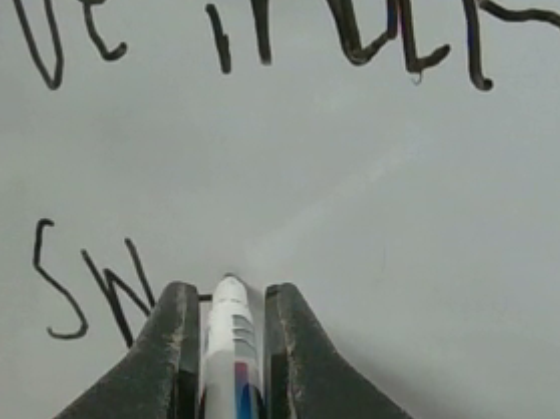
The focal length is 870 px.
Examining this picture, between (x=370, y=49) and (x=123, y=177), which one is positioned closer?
(x=370, y=49)

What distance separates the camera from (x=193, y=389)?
0.351 ft

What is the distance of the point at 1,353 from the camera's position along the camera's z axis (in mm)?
272

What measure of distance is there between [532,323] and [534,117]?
0.046 meters

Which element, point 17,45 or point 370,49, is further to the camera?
point 17,45

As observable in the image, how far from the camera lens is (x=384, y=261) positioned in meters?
0.197

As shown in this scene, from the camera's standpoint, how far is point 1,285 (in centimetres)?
25.9

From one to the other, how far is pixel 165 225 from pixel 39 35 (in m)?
0.057

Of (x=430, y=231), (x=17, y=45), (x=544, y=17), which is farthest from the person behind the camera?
(x=17, y=45)

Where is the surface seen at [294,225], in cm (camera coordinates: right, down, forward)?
(0.3, 0.4, 20.4)

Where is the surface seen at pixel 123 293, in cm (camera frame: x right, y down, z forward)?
(-4.3, 2.3, 23.8)

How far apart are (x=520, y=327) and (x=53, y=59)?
5.04 inches

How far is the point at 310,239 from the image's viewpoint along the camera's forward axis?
0.203 metres

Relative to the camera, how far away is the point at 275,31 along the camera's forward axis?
0.187 meters

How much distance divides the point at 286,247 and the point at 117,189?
0.048m

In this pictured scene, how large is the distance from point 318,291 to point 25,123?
90mm

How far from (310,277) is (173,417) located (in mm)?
118

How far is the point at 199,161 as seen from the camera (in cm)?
20.9

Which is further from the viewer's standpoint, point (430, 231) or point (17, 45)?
point (17, 45)

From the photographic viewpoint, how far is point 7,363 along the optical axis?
10.74 inches

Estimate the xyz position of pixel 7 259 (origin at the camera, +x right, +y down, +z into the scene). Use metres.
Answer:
(-0.080, 0.015, 0.253)

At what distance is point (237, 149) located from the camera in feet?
0.664

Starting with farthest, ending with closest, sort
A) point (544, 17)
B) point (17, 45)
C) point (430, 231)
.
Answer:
point (17, 45)
point (430, 231)
point (544, 17)
